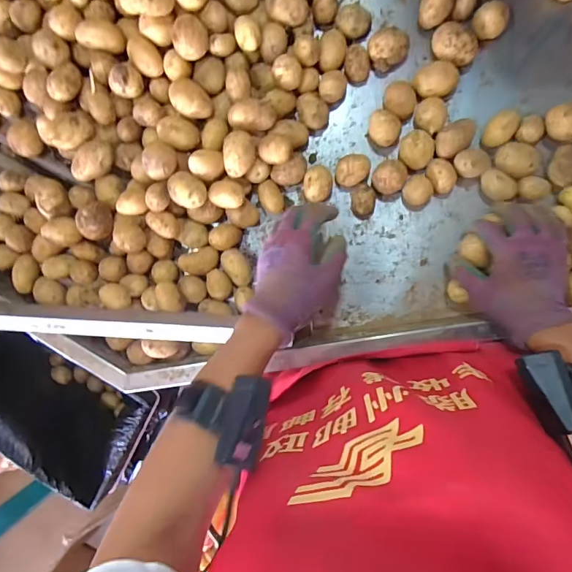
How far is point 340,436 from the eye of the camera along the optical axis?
0.33 m

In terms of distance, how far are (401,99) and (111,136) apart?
1.213 ft

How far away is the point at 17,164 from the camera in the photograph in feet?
1.92

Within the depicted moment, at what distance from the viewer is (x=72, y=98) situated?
0.50 m

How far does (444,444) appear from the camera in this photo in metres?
0.25

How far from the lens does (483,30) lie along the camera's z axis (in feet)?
1.57

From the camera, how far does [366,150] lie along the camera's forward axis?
0.53 m

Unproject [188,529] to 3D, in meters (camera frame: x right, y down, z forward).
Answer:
(-0.073, 0.183, 0.303)

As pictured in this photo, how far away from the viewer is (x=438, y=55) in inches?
19.27

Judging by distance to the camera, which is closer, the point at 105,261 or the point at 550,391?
the point at 550,391

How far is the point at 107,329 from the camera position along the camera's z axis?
0.52 m

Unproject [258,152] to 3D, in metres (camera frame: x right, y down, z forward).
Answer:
(-0.034, -0.161, 0.493)

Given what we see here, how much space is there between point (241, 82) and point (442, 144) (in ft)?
0.82

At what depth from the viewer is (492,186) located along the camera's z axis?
0.49m

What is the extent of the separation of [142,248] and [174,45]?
0.787ft

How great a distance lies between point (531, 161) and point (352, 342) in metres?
0.30

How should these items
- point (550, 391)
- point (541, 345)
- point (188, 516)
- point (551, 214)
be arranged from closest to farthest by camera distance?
point (188, 516) → point (550, 391) → point (541, 345) → point (551, 214)

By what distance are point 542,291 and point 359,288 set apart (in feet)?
0.67

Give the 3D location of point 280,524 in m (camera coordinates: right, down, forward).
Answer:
(-0.003, 0.132, 0.224)

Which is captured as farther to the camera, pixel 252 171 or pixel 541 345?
pixel 252 171

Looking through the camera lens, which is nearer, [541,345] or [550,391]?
[550,391]

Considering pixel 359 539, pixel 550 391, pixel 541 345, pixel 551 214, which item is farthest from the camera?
pixel 551 214

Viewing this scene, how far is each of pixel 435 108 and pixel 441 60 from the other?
0.06 meters
